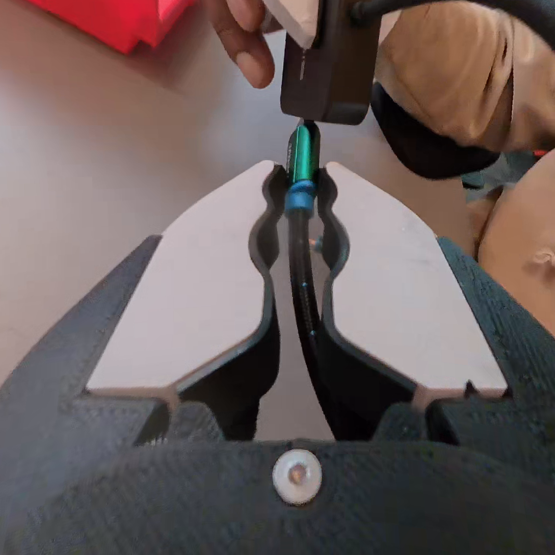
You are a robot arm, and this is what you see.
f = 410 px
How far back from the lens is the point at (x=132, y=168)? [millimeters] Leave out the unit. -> 265
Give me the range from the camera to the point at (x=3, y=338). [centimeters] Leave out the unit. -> 21.7
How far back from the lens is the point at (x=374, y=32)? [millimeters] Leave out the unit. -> 102
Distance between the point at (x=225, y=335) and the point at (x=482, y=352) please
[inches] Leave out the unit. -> 1.7
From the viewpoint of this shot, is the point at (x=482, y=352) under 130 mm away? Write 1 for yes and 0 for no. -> 1
